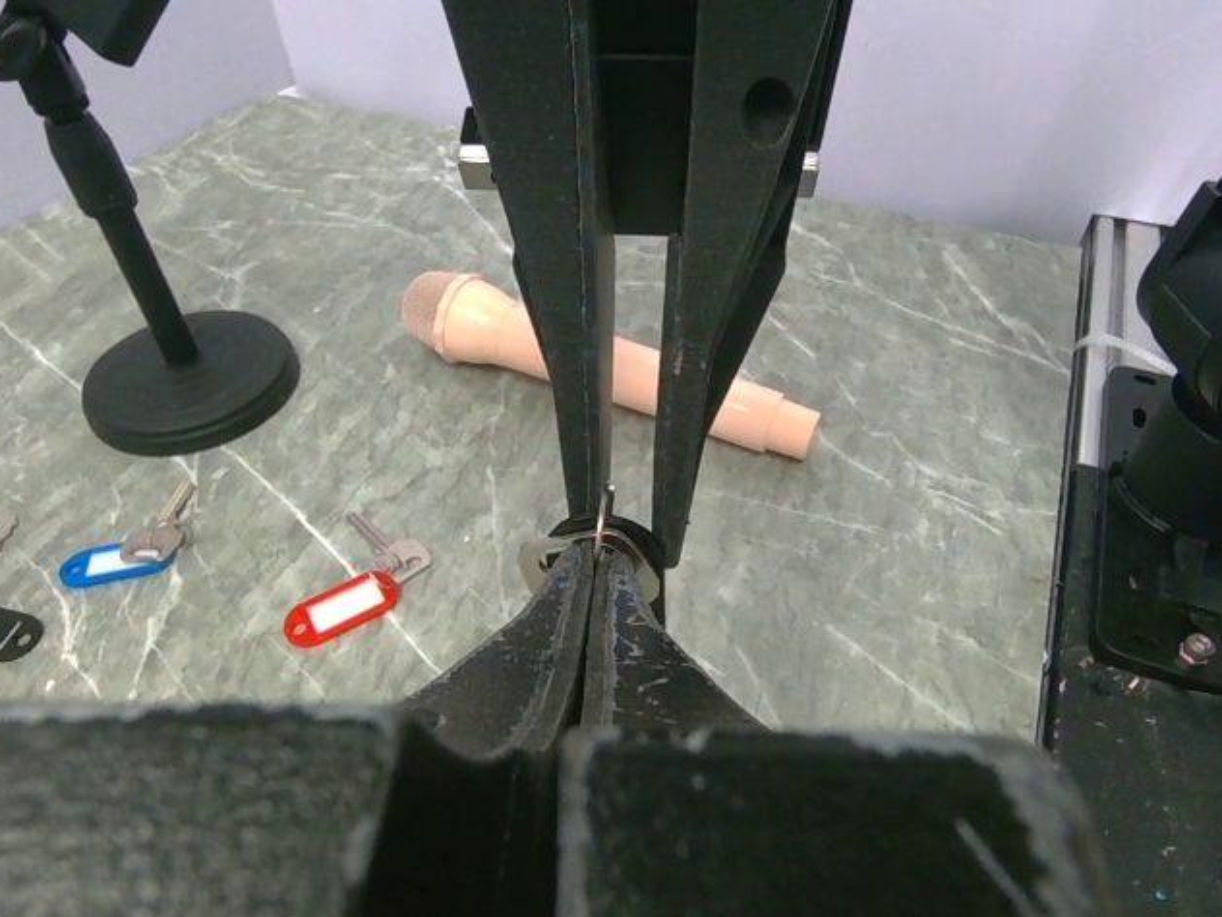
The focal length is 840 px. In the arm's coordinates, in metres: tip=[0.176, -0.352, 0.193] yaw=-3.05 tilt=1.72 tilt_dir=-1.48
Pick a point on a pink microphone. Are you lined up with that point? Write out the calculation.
Pink microphone: at (639, 376)
Spot straight below the gripper: below the image
Error right in the image ≈ 0.006 m
Error up in the image ≈ 0.250 m
Image right, in the arm's axes = (cos(yaw), sin(yaw)) = (cos(-3.05), sin(-3.05)) = (-0.996, -0.091)
Image up, in the arm's axes = (-sin(yaw), cos(yaw)) = (0.091, -0.996)
Move = error right × image right + error up × image up = 0.006 × (-0.996, -0.091) + 0.250 × (0.091, -0.996) = (0.017, -0.250) m
New position = tip + move = (0.176, -0.352) + (0.017, -0.250) = (0.193, -0.602) m
Length of the move = √(0.017² + (-0.250)²) = 0.251 m
Lined up (within 0.02 m)? 0.251 ≥ 0.02, so no
